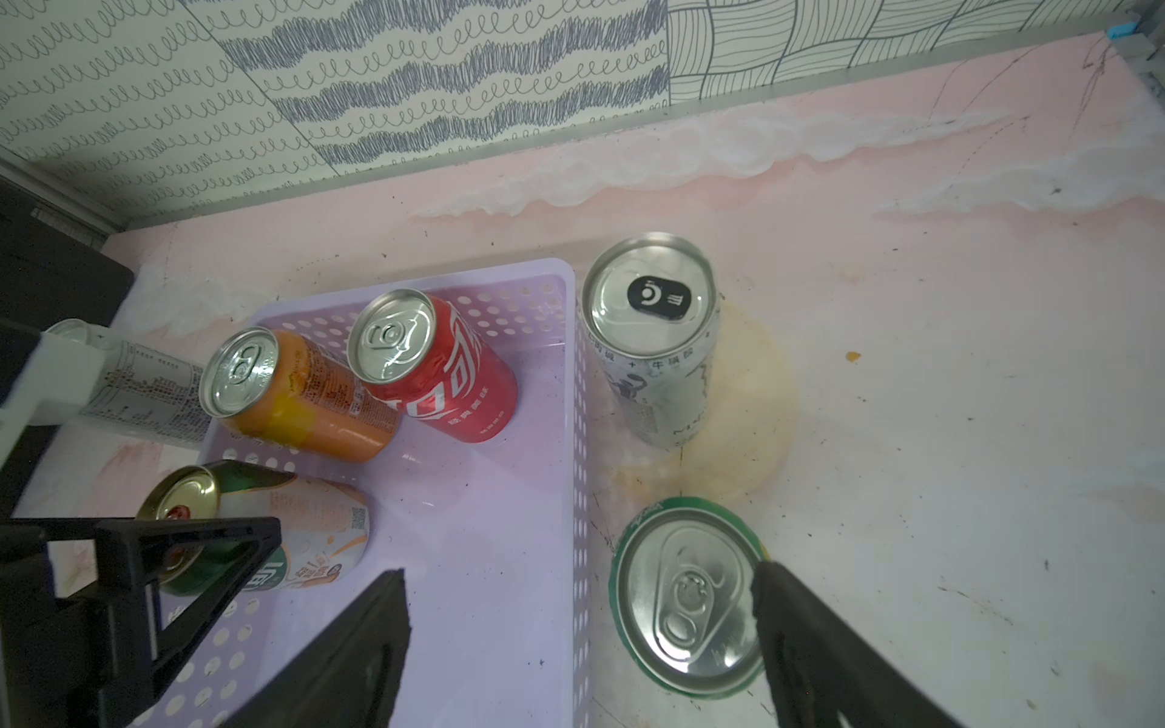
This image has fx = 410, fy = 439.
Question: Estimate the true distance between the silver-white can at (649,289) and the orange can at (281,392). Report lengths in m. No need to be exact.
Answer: approx. 0.22 m

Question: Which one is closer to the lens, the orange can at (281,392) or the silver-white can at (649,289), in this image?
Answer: the silver-white can

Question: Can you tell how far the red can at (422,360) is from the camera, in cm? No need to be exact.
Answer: approx. 22 cm

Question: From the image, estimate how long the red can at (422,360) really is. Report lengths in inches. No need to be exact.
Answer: approx. 5 in

